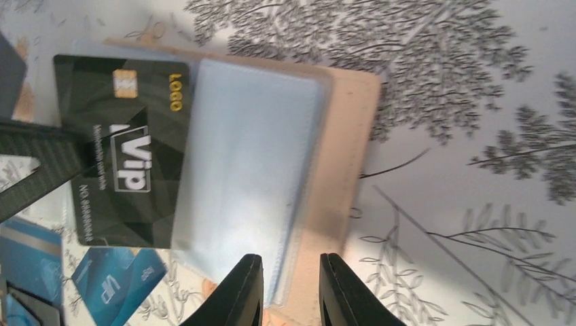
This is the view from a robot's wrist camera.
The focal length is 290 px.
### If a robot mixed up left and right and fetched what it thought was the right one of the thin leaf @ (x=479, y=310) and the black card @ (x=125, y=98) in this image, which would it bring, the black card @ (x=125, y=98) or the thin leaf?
the black card

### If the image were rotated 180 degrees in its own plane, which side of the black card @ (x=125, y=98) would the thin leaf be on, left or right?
left

